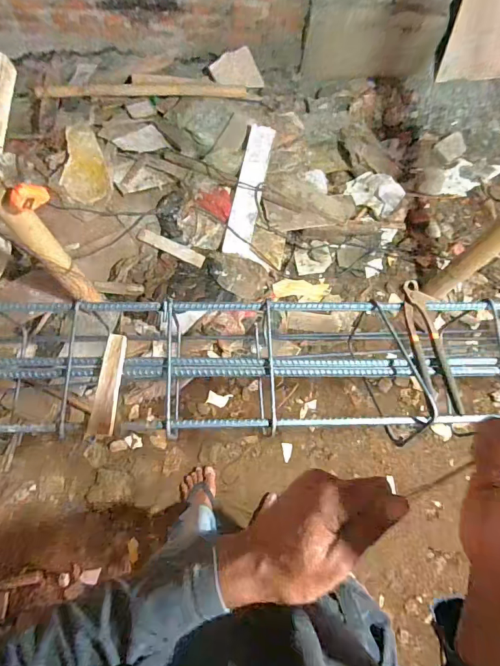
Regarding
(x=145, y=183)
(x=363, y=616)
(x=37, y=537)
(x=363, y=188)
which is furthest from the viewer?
(x=363, y=188)

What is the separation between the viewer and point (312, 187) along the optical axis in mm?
1570

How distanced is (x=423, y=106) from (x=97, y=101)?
1443 millimetres

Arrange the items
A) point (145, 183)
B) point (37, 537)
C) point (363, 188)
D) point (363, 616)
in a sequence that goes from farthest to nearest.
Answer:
point (363, 188), point (145, 183), point (37, 537), point (363, 616)

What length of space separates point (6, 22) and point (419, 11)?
5.545ft

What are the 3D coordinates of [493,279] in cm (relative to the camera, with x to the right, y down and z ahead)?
(93.3, -20.6, 151.0)

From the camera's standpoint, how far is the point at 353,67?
1791mm

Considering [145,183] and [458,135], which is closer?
[145,183]

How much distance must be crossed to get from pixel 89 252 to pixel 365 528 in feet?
4.521

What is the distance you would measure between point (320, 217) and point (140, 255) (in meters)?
0.696

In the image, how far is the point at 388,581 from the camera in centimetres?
118.7

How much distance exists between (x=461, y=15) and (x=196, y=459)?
202.9 centimetres

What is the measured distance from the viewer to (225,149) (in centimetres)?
156.2

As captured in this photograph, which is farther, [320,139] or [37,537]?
[320,139]

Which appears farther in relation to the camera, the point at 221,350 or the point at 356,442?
the point at 221,350

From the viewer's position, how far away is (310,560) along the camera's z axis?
27.6 centimetres

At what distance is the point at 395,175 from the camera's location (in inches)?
64.83

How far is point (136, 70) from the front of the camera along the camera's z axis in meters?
1.743

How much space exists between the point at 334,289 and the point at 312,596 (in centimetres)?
132.0

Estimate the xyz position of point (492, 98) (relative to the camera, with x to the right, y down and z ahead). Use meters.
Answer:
(1.121, -1.085, 1.818)

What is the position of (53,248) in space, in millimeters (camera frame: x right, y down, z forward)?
(-498, -215, 998)

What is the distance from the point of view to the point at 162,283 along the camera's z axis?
1431 millimetres

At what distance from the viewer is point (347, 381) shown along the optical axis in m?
1.380
